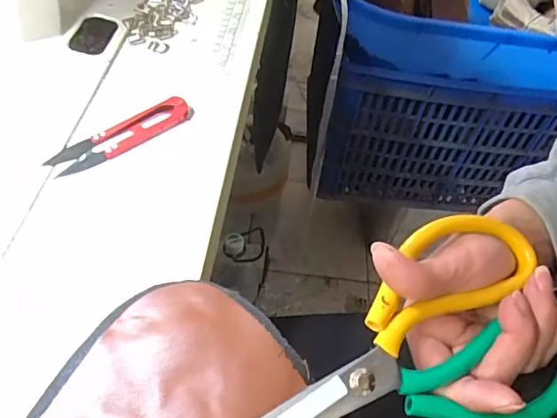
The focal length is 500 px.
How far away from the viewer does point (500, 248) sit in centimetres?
26.4

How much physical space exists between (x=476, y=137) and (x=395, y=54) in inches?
8.51

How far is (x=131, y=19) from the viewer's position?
428 mm

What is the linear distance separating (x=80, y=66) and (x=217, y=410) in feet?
0.98

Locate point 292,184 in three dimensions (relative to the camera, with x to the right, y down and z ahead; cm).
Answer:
(3.8, -6.8, 138.6)

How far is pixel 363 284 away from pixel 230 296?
96.8cm

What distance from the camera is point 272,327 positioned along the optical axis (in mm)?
260

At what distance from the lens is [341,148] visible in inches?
33.15

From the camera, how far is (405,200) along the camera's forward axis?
96.0 cm

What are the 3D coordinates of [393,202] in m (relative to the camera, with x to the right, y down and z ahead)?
(0.225, -0.013, 0.972)

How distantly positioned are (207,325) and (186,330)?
0.01 meters

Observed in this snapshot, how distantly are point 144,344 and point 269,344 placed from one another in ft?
0.20

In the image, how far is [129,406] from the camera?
227 millimetres

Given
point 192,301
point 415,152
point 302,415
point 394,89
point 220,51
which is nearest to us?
point 302,415

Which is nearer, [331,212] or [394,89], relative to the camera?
[394,89]

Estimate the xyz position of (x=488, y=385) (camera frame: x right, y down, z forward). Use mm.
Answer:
(96, 81, 228)

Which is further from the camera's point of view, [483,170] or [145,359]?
[483,170]

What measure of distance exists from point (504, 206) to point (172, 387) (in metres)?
0.22

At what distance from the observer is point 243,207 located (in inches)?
49.33

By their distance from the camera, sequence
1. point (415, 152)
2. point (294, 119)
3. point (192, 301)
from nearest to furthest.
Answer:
point (192, 301) → point (415, 152) → point (294, 119)

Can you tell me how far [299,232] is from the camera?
3.982 ft

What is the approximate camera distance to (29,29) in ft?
1.24

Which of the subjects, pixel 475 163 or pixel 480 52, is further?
pixel 475 163
